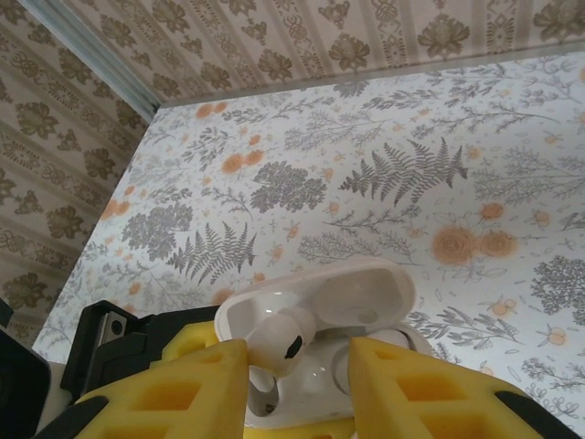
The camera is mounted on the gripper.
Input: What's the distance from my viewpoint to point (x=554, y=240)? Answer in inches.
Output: 13.6
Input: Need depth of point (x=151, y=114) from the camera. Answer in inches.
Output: 33.1
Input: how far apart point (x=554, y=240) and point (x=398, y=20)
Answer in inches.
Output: 14.0
